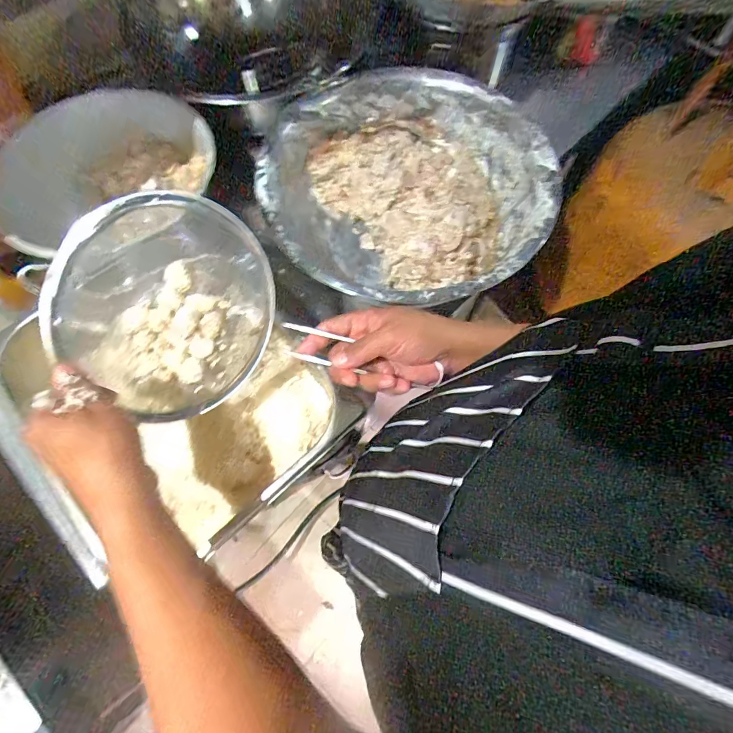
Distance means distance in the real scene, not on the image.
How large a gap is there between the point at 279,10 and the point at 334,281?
1.687ft

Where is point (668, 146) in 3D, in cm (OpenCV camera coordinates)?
(40.7, -29.7, 53.9)

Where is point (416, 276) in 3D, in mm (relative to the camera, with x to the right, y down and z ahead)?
(62, -113, 499)

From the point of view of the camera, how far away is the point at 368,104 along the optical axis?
542 millimetres

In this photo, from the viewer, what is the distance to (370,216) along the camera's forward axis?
558 millimetres

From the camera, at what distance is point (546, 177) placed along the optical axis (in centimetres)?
46.7

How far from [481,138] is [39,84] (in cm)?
58.4

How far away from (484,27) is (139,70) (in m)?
0.457

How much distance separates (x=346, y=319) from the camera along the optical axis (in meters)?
0.358

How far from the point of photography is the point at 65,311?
1.257 ft

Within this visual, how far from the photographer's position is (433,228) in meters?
0.500

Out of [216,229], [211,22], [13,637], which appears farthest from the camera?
[211,22]

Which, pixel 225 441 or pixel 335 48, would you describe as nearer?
pixel 225 441

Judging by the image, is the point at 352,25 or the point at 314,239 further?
the point at 352,25

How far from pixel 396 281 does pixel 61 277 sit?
1.179 ft

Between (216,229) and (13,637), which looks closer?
(216,229)

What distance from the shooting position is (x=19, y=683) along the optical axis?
42.0cm

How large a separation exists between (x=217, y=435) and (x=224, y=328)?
0.110 meters

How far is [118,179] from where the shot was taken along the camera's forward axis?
1.754 ft

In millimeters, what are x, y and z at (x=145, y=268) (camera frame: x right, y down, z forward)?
(-220, -98, 397)

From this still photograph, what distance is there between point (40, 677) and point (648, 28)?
1.009 metres

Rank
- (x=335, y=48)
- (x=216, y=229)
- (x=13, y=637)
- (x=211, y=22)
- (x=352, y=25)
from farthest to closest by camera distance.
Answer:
(x=335, y=48), (x=352, y=25), (x=211, y=22), (x=13, y=637), (x=216, y=229)

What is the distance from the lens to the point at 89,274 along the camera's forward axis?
1.271 feet
